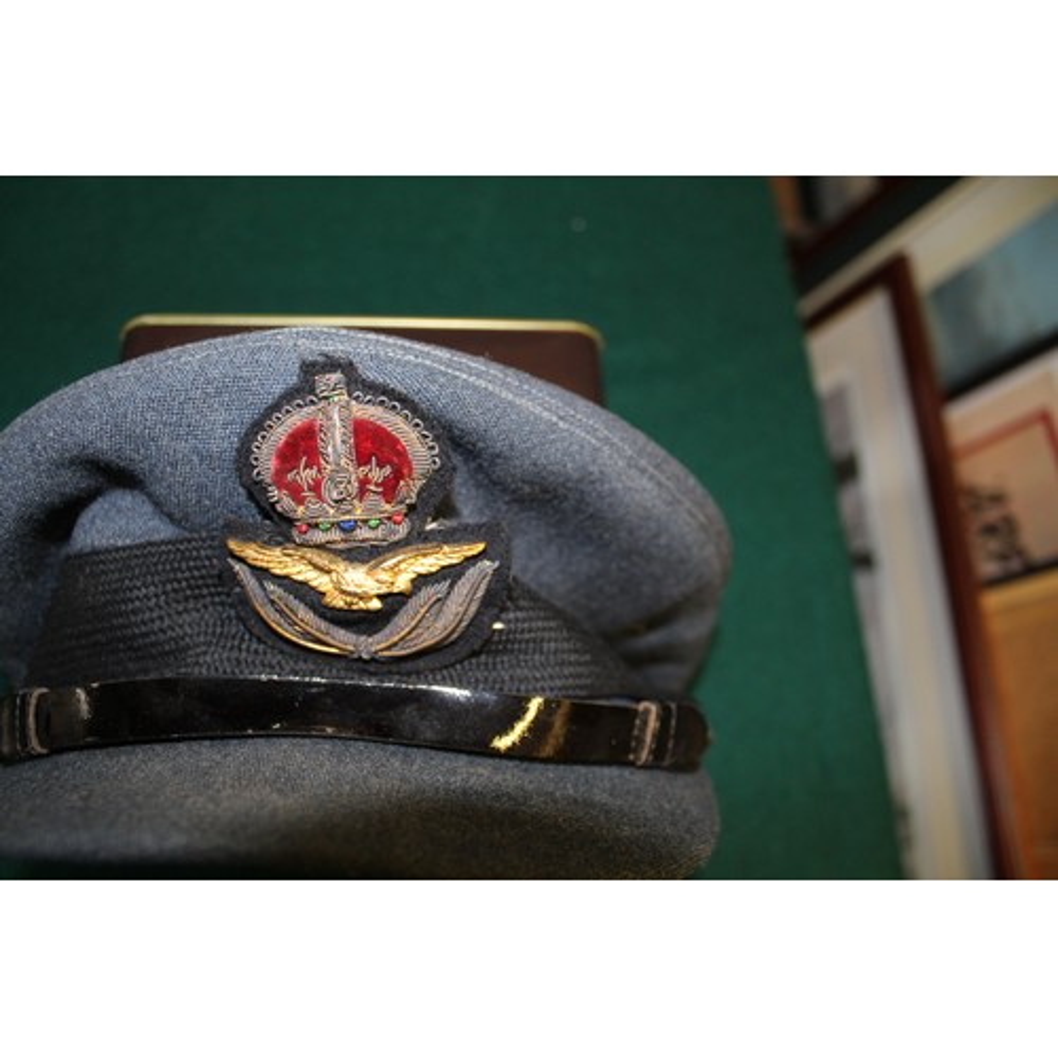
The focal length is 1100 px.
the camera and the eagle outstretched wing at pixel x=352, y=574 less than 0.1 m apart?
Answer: nope
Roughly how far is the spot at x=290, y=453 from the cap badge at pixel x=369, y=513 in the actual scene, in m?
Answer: 0.021
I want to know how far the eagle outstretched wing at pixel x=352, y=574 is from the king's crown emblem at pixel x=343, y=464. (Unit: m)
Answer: 0.024
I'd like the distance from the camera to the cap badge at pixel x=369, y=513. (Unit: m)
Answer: 0.236
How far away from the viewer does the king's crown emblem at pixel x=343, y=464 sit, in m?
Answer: 0.230
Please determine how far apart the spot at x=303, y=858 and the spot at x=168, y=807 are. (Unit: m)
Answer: 0.029
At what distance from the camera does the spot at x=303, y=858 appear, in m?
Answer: 0.213
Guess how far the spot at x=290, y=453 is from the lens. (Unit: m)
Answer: 0.232
